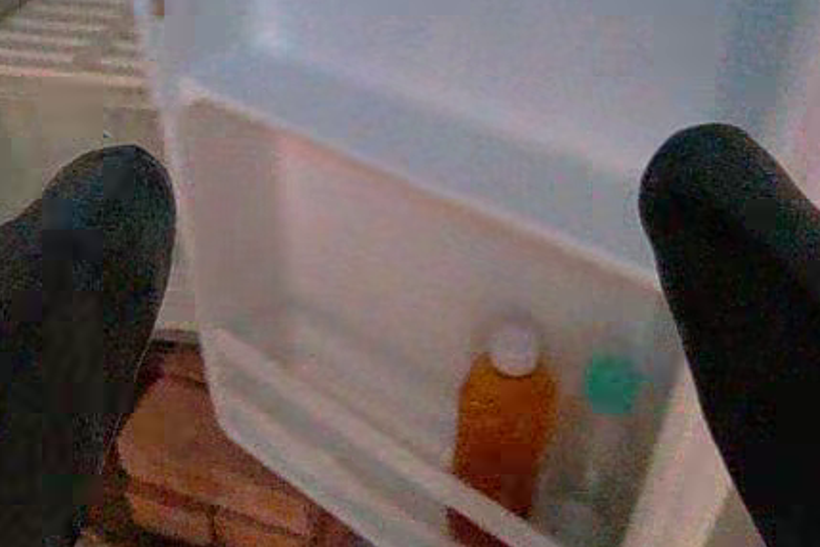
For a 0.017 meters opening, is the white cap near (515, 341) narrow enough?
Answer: Nope
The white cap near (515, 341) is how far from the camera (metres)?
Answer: 0.480 meters
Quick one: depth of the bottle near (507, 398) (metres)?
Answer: 0.468 meters
